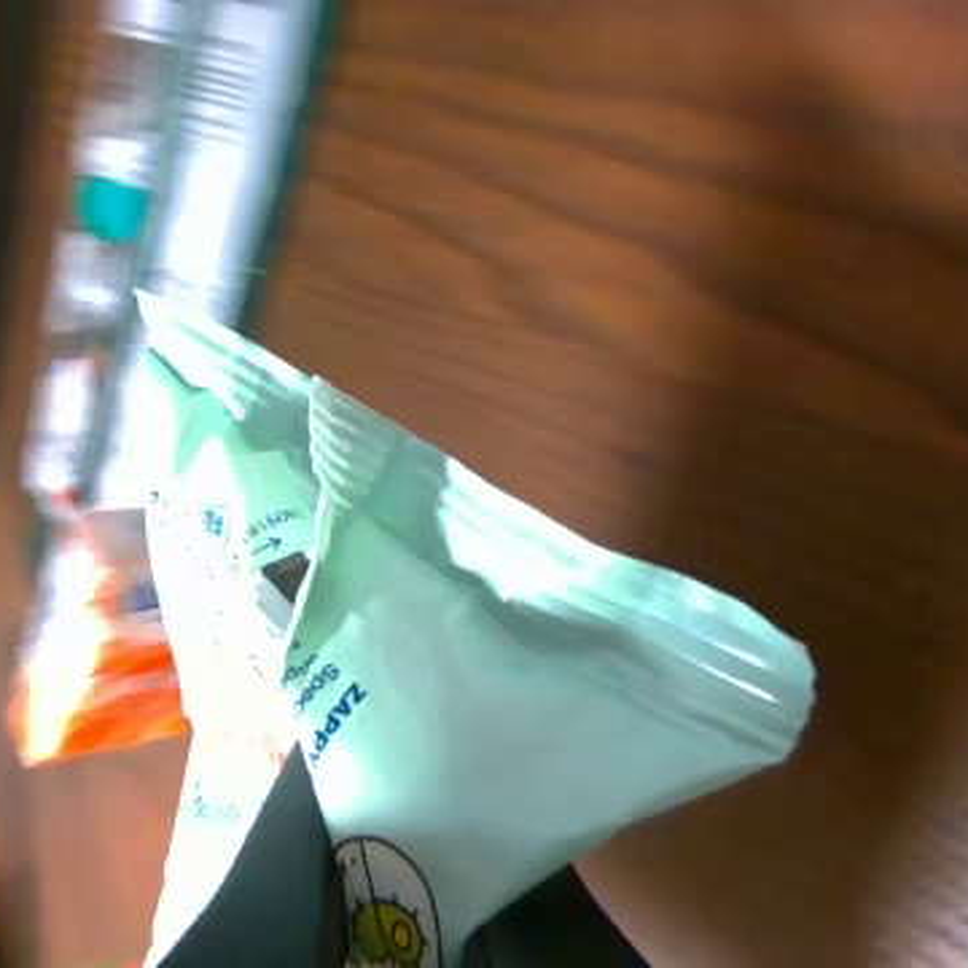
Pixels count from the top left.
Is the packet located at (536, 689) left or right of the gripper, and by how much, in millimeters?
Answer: right 13 millimeters
